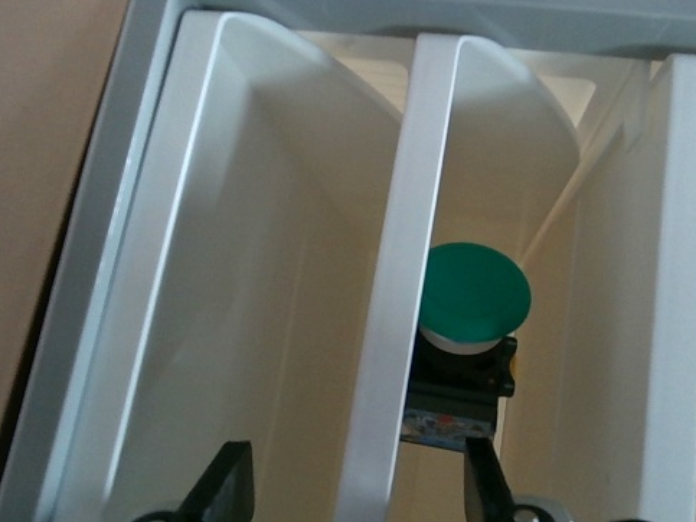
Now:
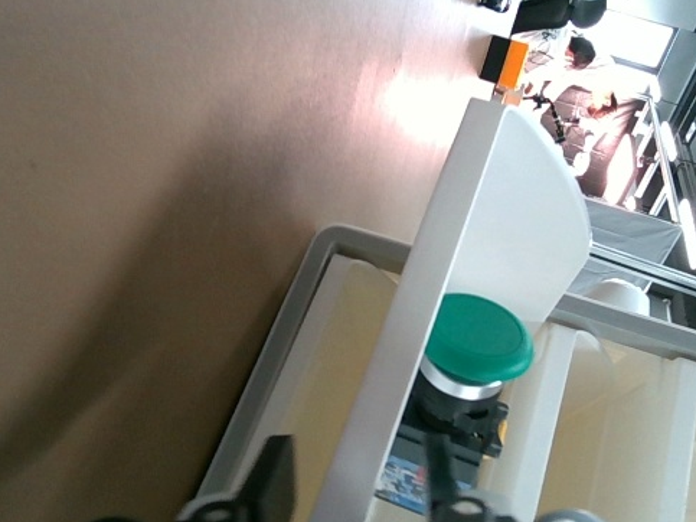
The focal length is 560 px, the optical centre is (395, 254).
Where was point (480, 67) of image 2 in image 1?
out of view
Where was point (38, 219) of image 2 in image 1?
out of view
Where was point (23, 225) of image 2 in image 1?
out of view
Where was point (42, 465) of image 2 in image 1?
out of view
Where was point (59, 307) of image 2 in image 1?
out of view
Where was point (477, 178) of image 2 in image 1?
out of view
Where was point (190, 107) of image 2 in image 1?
out of view
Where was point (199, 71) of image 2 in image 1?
out of view
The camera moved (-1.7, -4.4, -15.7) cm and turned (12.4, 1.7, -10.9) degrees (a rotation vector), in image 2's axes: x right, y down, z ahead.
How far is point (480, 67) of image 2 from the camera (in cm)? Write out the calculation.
Same point in image 1: out of view, so can't triangulate
Depth ≈ 95.7 cm
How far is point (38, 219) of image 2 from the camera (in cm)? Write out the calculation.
Same point in image 1: out of view, so can't triangulate
Depth ≈ 12.0 cm
